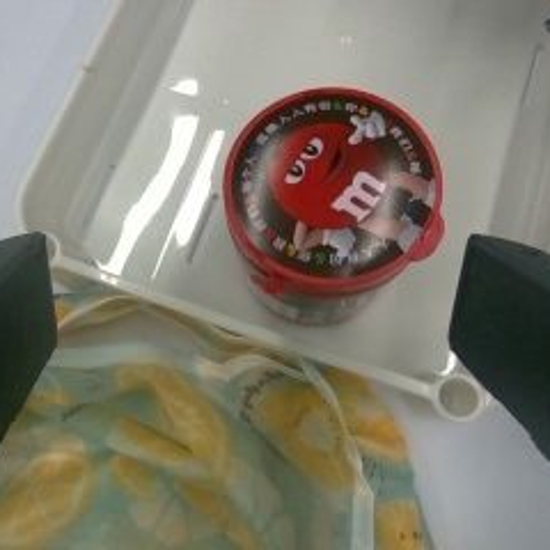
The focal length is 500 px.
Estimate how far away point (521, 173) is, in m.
0.219
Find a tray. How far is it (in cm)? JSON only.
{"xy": [191, 63], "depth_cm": 26.0}
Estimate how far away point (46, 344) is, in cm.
9.6
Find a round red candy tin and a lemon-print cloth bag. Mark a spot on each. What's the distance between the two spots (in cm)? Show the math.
Round red candy tin: pixel (333, 177), depth ~ 14.7 cm
Lemon-print cloth bag: pixel (193, 441), depth ~ 15.0 cm
Gap across the image ~ 8.9 cm
Depth gap = 15.0 - 14.7 = 0.3 cm
Total distance = sqrt(gap across the image**2 + depth gap**2) = sqrt(8.9**2 + 0.3**2) = 8.9 cm
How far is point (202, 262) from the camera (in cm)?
22.9
